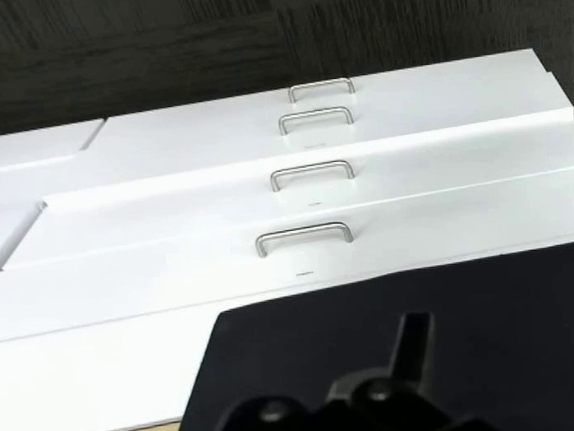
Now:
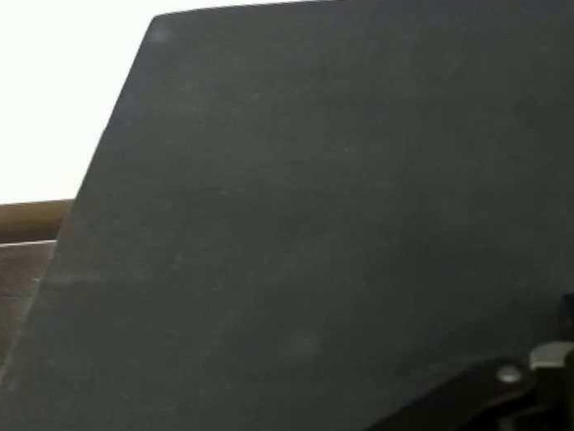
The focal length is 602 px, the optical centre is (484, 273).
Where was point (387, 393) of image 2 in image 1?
out of view
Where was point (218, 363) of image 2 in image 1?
out of view
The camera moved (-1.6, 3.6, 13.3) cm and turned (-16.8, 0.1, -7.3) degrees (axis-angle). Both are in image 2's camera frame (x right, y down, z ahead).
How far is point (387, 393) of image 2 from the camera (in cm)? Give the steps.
In image 1: out of view, so can't triangulate
Depth by eye ~ 17.5 cm
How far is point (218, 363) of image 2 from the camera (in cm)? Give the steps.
In image 1: out of view, so can't triangulate
Depth by eye ~ 18.4 cm
